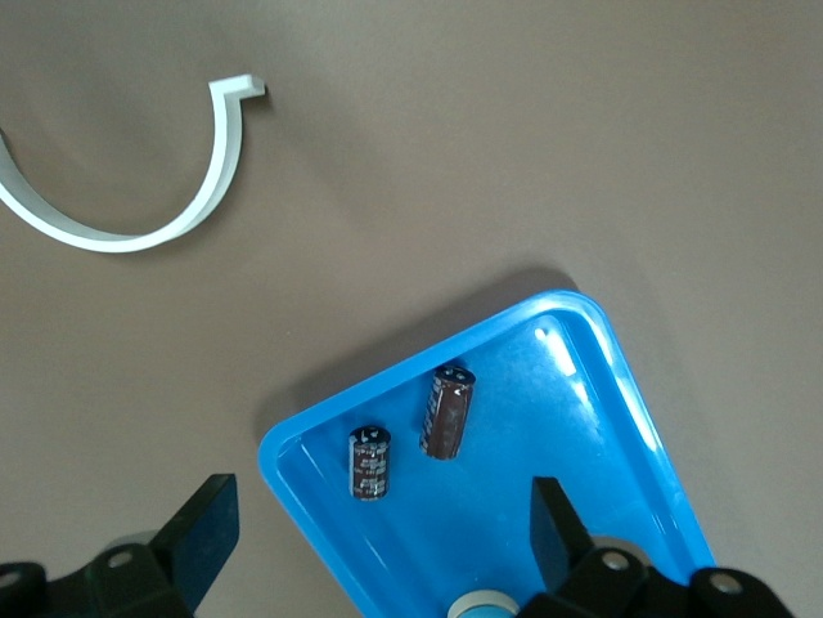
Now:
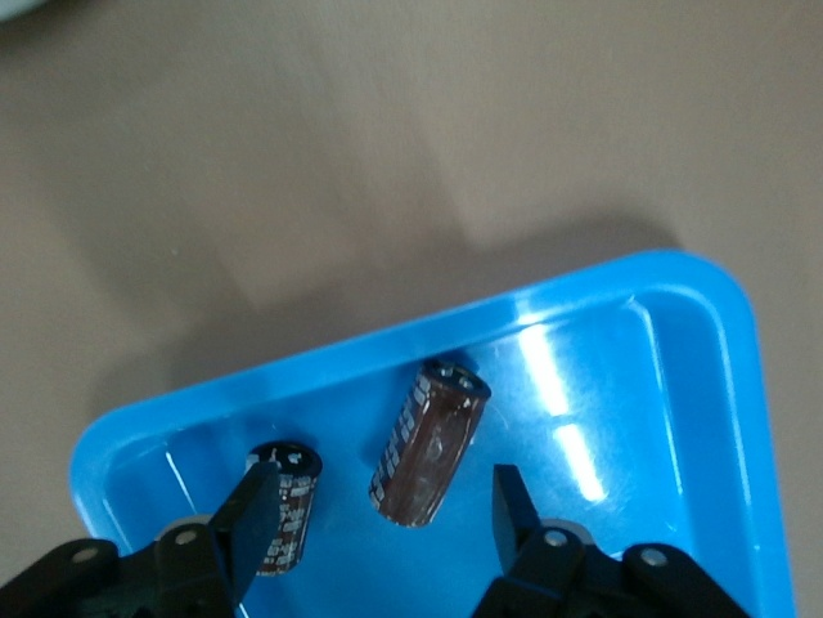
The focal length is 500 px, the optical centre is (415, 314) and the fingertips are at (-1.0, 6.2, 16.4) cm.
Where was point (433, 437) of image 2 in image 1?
[448, 408]
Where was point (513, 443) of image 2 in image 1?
[496, 404]
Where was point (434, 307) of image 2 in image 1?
[435, 337]
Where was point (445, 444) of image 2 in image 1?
[455, 411]
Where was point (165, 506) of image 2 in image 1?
[307, 473]
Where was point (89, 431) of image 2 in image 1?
[264, 439]
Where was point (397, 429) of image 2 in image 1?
[428, 408]
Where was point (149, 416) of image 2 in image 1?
[293, 426]
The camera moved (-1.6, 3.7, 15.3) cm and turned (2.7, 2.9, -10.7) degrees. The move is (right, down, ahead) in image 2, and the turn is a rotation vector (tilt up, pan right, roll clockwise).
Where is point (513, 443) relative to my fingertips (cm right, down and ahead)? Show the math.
Same point in image 1: (496, 404)
Lens distortion: small
Corrected for the turn = (496, 404) rotated by (-2.7, -2.9, 10.7) degrees = (451, 439)
Disparity in x = 451 - 513 = -62 px
Pixels from centre = 451 - 415 = 36 px
Depth = (focal length · move right - pixels from centre · move ahead) / disparity = (500 · (-1.6) - 36 · 15.3) / (-62) = (-800 - 550.8) / (-62) = -1350.8 / (-62) = 21.8 cm
Right of the camera = (x - centre x) · depth / focal length = (513 - 415) · 21.8 / 500 = 4.3 cm
Down from the camera = (y - centre y) · depth / focal length = (443 - 314) · 21.8 / 500 = 5.6 cm
Offset = (right, down, depth) - fingertips = (4.3, 5.6, 21.8) - (-1.0, 6.2, 16.4) = (5.3, -0.6, 5.4) cm
Between the fingers? no
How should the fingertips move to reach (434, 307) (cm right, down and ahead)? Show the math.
Same point in image 1: (435, 337)
Lens distortion: small
Corrected for the turn = (435, 337) rotated by (-2.7, -2.9, 10.7) degrees = (403, 361)
Disparity in y = 361 - 307 = 54 px
Pixels from centre = 361 - 314 = 47 px
Depth = (focal length · move down - pixels from centre · move ahead) / disparity = (500 · 3.7 - 47 · 15.3) / 54 = (1850 - 719.1) / 54 = 1130.9 / 54 = 20.9 cm
Right of the camera = (x - centre x) · depth / focal length = (434 - 415) · 20.9 / 500 = 0.8 cm
Down from the camera = (y - centre y) · depth / focal length = (307 - 314) · 20.9 / 500 = -0.3 cm
Offset = (right, down, depth) - fingertips = (0.8, -0.3, 20.9) - (-1.0, 6.2, 16.4) = (1.8, -6.5, 4.5) cm
Between the fingers? no
